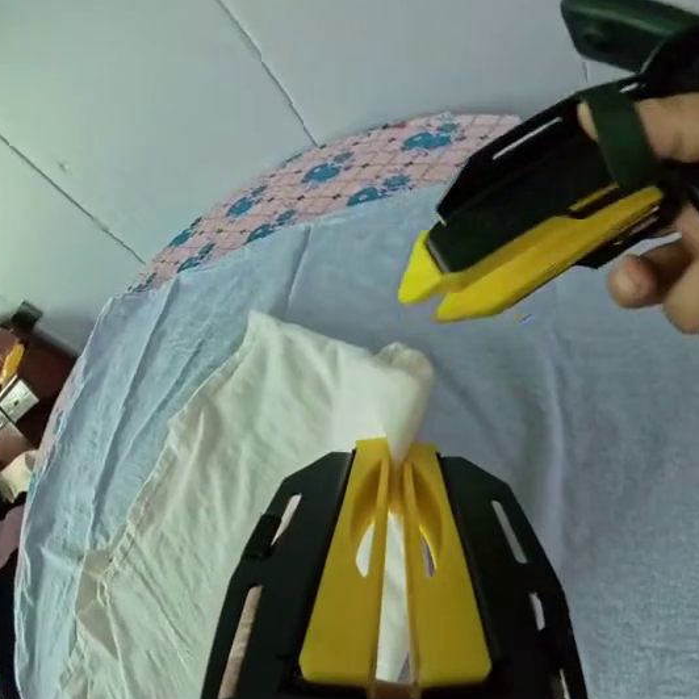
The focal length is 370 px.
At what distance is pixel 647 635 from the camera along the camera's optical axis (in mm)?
165

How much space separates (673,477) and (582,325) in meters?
0.177

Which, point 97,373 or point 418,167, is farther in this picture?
point 97,373

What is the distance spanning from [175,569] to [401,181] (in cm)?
72.5

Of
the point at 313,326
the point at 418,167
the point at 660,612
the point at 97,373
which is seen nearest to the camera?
the point at 660,612

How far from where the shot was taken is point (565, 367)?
1.071ft

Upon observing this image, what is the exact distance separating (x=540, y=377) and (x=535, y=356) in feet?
0.082

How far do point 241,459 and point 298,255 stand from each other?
1.188 ft

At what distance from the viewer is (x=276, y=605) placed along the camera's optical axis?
61mm

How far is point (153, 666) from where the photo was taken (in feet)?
1.050

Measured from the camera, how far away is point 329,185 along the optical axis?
2.552 ft

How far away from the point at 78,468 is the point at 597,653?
0.944 m

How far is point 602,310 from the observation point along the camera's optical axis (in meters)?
0.340

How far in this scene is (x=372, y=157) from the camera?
0.779 m

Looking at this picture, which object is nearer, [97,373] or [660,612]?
[660,612]

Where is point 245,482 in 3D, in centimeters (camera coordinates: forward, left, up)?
(43.3, 13.3, -15.9)

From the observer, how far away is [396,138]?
79.5 cm

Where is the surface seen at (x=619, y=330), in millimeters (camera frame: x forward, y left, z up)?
(319, -270, 35)

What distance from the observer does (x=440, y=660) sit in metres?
0.049

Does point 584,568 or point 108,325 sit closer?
point 584,568

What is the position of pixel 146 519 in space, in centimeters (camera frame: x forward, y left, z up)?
(48.5, 32.2, -23.8)

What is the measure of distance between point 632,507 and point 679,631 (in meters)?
0.115

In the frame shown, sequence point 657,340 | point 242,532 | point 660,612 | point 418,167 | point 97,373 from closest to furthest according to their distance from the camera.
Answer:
1. point 660,612
2. point 657,340
3. point 242,532
4. point 418,167
5. point 97,373
